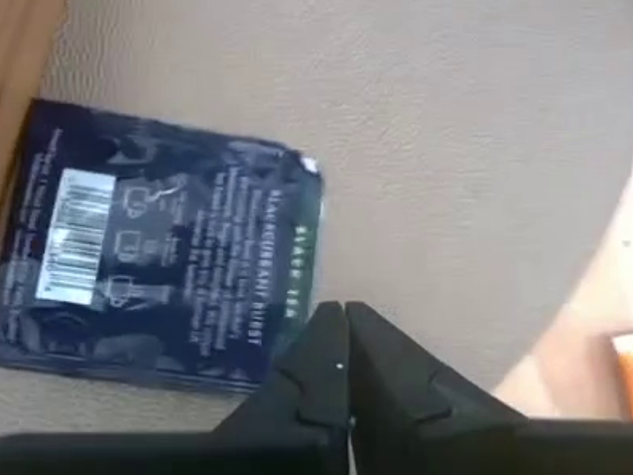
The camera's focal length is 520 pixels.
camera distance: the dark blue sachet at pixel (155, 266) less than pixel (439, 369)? No.
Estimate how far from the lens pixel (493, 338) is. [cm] Its depth is about 15.1 centimeters.
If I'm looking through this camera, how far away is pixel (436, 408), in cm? Roughly 6.4 centimeters.
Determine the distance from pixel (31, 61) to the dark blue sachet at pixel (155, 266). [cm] Somewhere around 5.8 centimeters.
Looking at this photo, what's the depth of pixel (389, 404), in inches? The camera is 2.8 inches from pixel (389, 404).
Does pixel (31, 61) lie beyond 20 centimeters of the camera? No.
